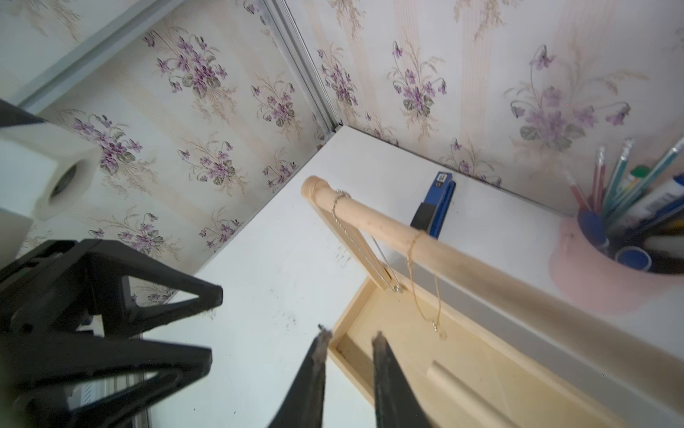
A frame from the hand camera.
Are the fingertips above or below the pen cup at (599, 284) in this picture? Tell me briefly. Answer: The fingertips appear below the pen cup at (599, 284) in the picture.
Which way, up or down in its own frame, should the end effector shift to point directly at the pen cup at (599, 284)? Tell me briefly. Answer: It's down in the gripper's frame.
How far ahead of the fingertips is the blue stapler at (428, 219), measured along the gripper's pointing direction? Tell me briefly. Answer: 10.6 inches from the fingertips.
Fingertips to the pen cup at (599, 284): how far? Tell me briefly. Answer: Estimated at 12.0 inches.
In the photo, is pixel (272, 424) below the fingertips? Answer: Yes.
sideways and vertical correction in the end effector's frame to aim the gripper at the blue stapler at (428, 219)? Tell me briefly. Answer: Shift 5.1 inches to the right and 3.5 inches down.
